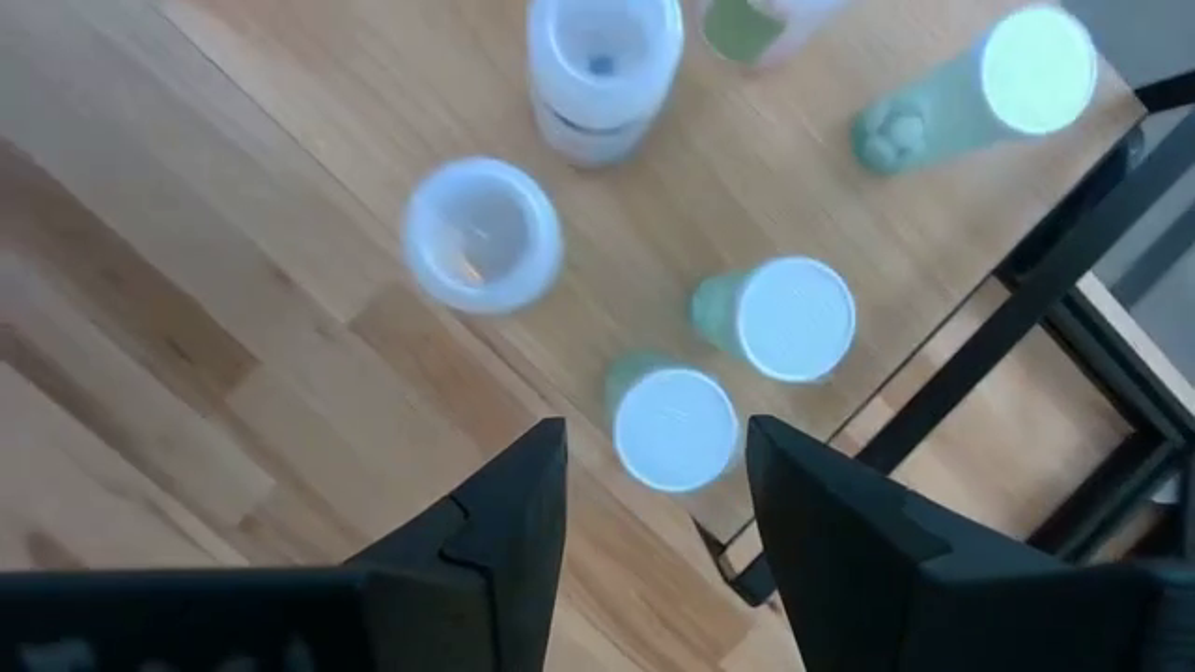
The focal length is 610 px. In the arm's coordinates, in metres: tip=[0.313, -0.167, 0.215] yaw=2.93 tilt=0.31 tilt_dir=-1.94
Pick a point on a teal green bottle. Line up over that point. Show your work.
Teal green bottle: at (673, 428)
Going straight down, the gripper lands at: (653, 419)
Error right in the image ≈ 0.004 m
Error up in the image ≈ -0.001 m
Image right, in the arm's axes = (cos(yaw), sin(yaw)) = (cos(2.93), sin(2.93)) = (-0.978, 0.210)
Image up, in the arm's axes = (-sin(yaw), cos(yaw)) = (-0.210, -0.978)
Move = error right × image right + error up × image up = 0.004 × (-0.978, 0.210) + (-0.001) × (-0.210, -0.978) = (-0.004, 0.002) m
Target = tip + move = (0.313, -0.167) + (-0.004, 0.002) = (0.309, -0.165) m
Distance to move = √((-0.004)² + 0.002²) = 0.004 m
Lined up before moving (within 0.02 m)? 0.004 < 0.02, so yes
